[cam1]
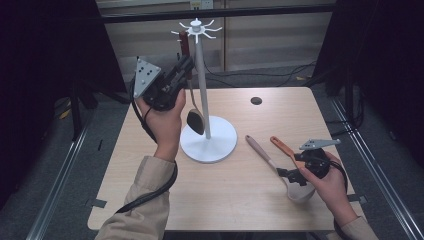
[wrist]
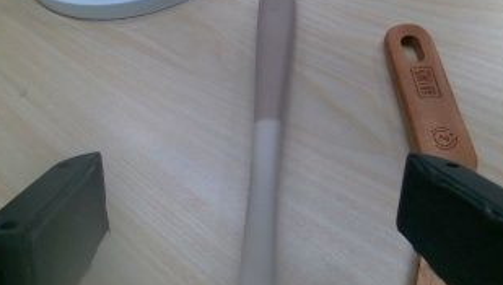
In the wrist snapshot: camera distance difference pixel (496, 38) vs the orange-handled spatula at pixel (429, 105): 29 mm
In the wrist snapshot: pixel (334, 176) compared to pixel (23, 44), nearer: pixel (334, 176)
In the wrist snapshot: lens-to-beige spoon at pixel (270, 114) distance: 179 mm
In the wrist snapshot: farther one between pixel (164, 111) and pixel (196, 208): pixel (164, 111)
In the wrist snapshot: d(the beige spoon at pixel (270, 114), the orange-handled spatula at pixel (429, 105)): 78 mm
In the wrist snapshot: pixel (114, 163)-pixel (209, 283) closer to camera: pixel (209, 283)
